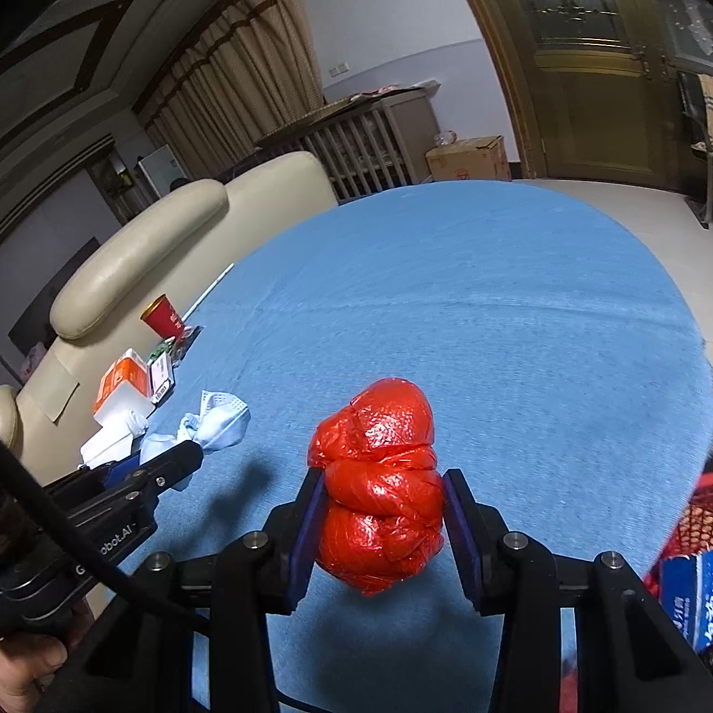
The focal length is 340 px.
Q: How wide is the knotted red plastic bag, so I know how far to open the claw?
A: Approx. 4 cm
